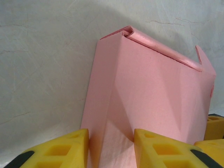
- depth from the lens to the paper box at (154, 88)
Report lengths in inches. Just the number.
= 4.1
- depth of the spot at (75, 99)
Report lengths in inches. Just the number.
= 4.3
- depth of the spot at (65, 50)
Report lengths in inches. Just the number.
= 4.0
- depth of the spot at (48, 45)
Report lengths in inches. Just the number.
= 3.8
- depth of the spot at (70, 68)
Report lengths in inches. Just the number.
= 4.1
